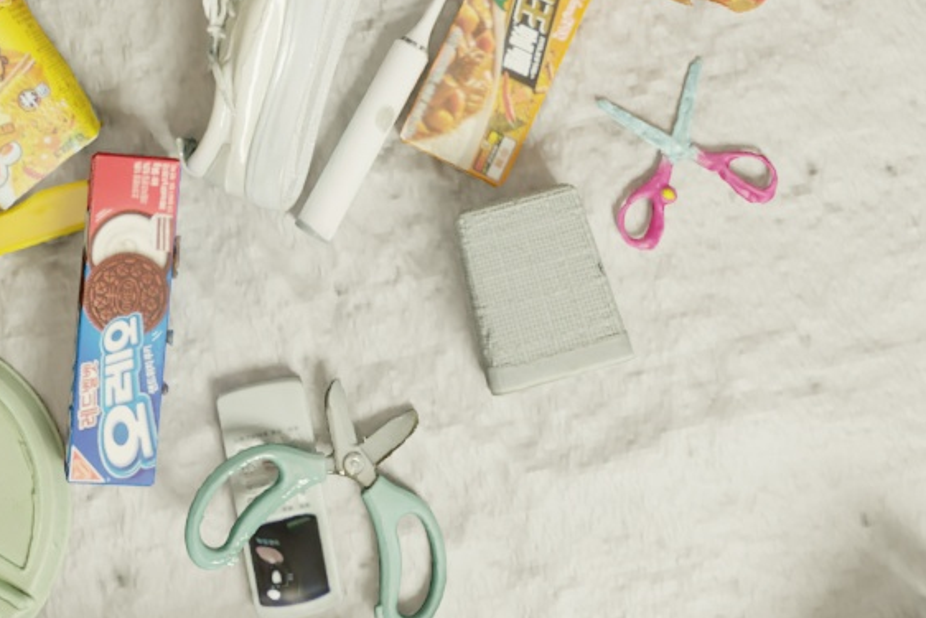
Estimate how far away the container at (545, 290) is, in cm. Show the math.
Edges: (513, 199), (564, 377)
Actual size across the line of sight ≈ 11.7 cm
Apparent size = √((564 - 513)² + (377 - 199)²) = 185 px
Focal length ≈ 1510 px
Distance from the camera = focal length · actual size / apparent size = 1510 · 11.7 / 185 = 95.5 cm
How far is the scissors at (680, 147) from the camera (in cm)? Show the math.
Edges: (615, 226), (774, 162)
Actual size across the line of sight ≈ 11.3 cm
Apparent size = √((774 - 615)² + (226 - 162)²) = 171 px
Distance from the camera = focal length · actual size / apparent size = 1510 · 11.3 / 171 = 99.8 cm
